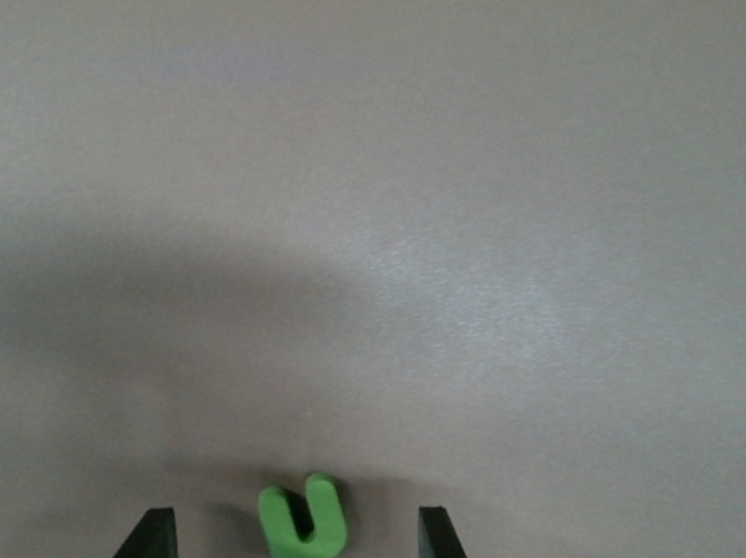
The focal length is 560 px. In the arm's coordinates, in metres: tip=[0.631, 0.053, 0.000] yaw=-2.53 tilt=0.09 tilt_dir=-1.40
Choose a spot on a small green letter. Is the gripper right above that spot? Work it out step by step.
Small green letter: pixel (302, 523)
Spot straight below the gripper: (297, 528)
Error right in the image: about 0.001 m
Error up in the image: about -0.002 m
Image right, in the arm's axes = (cos(yaw), sin(yaw)) = (cos(-2.53), sin(-2.53)) = (-0.819, -0.574)
Image up, in the arm's axes = (-sin(yaw), cos(yaw)) = (0.574, -0.819)
Move = error right * image right + error up * image up = 0.001 * (-0.819, -0.574) + (-0.002) * (0.574, -0.819) = (-0.002, 0.001) m
Target = tip + move = (0.631, 0.053) + (-0.002, 0.001) = (0.629, 0.054) m
Distance to move = sqrt((-0.002)^2 + 0.001^2) = 0.002 m
Lined up (within 0.02 m)? 0.002 < 0.02, so yes
